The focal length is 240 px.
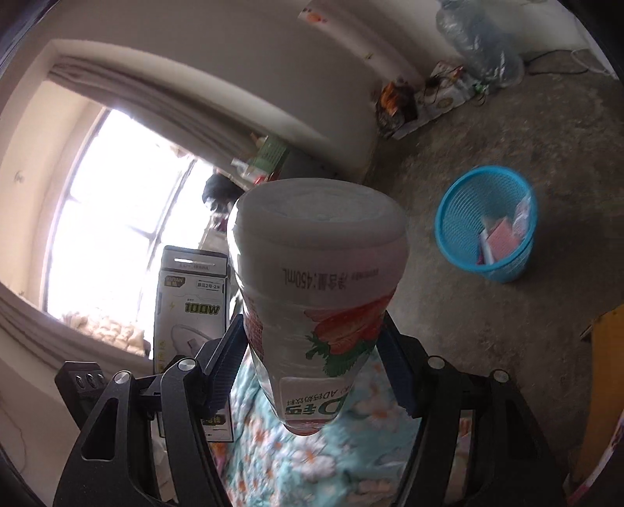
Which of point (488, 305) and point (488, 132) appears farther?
point (488, 132)

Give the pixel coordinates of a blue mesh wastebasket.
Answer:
(486,222)

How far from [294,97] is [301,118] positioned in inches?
5.08

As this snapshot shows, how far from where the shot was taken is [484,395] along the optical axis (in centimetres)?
6.2

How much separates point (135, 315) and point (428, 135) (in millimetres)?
3024

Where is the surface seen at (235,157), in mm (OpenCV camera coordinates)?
(-427, -576, 1256)

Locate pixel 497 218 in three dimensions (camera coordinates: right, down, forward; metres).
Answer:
(0.539, -0.112, 0.525)

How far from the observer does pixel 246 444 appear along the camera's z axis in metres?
0.337

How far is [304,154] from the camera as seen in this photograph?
50.47 inches

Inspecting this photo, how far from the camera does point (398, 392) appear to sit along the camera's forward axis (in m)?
0.083

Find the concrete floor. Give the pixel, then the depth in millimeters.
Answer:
[488, 137], 643 millimeters

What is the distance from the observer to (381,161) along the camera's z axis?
3.988 feet

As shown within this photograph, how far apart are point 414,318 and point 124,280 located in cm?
279.2

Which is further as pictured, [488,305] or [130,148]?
[130,148]

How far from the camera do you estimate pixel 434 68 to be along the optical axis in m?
0.851

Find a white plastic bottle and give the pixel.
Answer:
[316,281]

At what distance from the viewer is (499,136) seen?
0.599 meters

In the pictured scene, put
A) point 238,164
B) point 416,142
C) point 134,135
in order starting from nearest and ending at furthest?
1. point 416,142
2. point 238,164
3. point 134,135

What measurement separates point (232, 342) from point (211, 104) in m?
1.546

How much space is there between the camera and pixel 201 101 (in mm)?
1135
